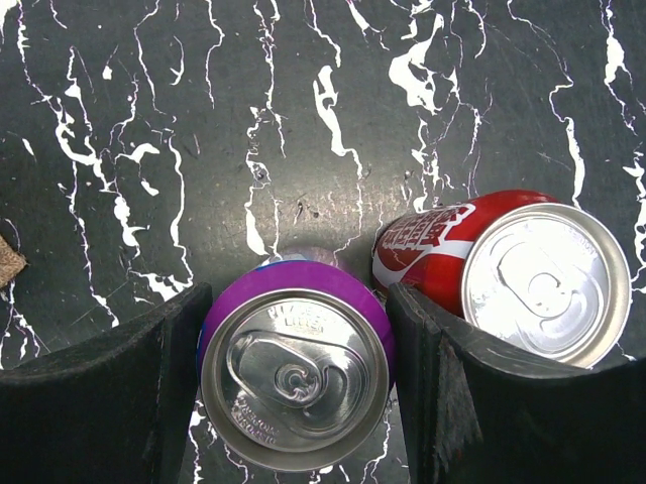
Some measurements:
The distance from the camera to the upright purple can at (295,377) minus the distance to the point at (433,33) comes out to -4.7 in.
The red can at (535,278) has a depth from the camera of 4.7 in.
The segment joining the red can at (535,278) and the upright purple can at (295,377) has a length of 3.0 in.
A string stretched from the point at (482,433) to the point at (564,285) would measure 2.9 in.
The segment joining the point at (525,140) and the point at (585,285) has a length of 5.7 in.
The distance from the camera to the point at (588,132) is 9.4 in.
